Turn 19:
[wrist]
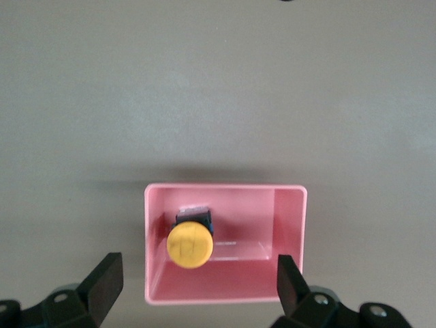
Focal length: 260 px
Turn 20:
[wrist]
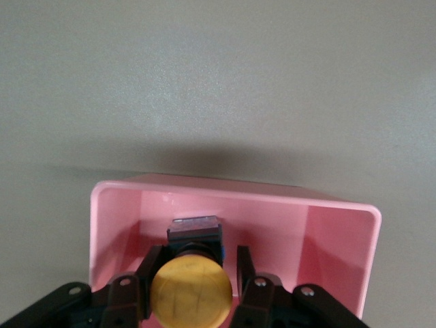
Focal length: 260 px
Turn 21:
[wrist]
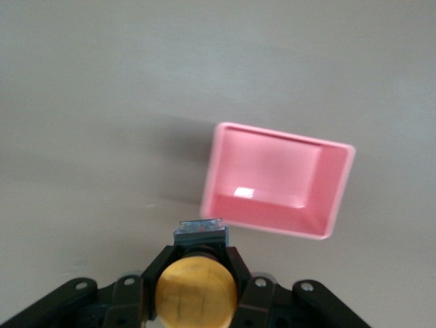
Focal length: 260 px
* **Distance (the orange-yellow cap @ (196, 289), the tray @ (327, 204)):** 22.8 cm
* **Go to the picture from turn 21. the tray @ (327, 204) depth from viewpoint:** 30.1 cm
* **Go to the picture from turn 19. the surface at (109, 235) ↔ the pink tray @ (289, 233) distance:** 19.5 cm
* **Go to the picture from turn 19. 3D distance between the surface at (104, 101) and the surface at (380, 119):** 31.9 cm
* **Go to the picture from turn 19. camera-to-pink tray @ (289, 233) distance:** 26.6 cm
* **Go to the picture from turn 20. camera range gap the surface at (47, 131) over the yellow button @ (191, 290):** 6.3 cm
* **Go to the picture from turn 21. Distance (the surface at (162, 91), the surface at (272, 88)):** 13.7 cm
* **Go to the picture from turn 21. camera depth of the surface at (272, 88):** 32.7 cm
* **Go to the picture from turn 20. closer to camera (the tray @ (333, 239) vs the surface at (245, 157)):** the tray @ (333, 239)
